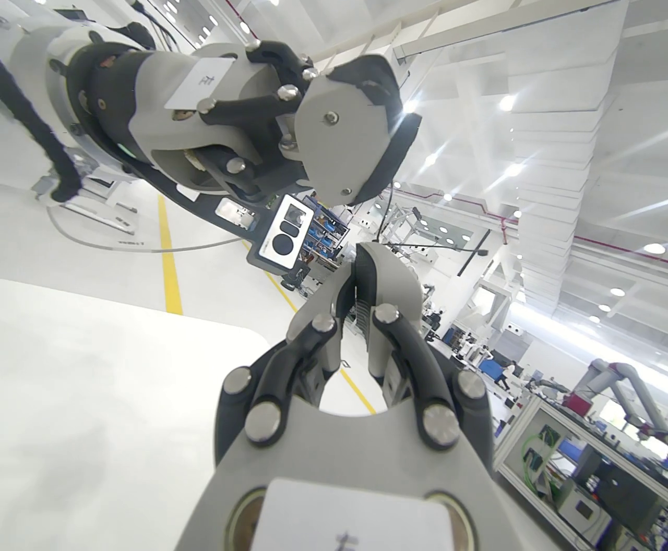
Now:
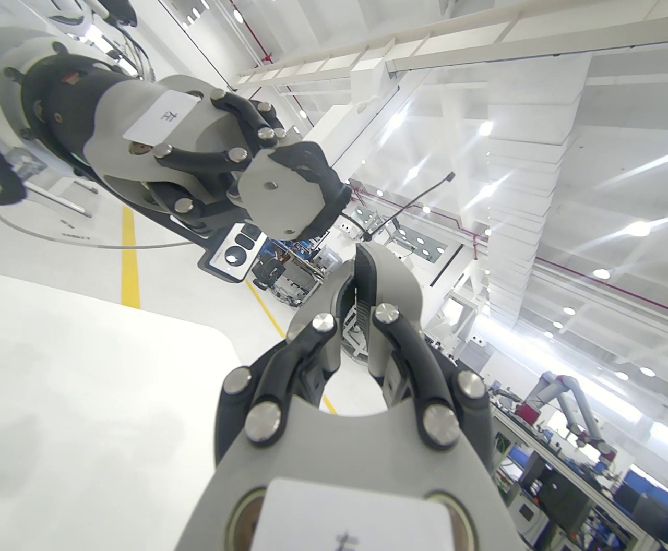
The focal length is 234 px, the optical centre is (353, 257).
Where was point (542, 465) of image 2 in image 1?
[598, 460]
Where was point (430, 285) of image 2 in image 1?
[457, 274]
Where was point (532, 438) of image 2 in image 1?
[584, 430]
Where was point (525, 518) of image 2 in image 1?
[583, 516]
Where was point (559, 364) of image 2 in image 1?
[609, 351]
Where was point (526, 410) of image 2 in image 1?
[575, 401]
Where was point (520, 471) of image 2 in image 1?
[572, 466]
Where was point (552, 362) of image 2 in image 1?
[601, 348]
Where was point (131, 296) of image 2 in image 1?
[174, 303]
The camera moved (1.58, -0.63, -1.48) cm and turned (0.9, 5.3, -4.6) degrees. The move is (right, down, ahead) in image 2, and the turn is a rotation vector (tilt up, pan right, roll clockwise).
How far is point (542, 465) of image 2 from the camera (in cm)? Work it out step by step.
In image 1: (598, 460)
Lens distortion: small
Corrected for the turn = (598, 460) rotated by (-0.9, -5.3, 4.6) degrees = (544, 466)
Shift in x = 544 - 542 = 2 px, too small to triangulate
Estimated depth ≈ 232.0 cm
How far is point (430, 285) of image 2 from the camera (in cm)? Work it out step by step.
In image 1: (457, 274)
Lens distortion: small
Corrected for the turn = (457, 274) rotated by (-0.9, -5.3, 4.6) degrees = (430, 284)
Shift in y = 284 - 285 = -1 px, too small to triangulate
Estimated depth ≈ 670.1 cm
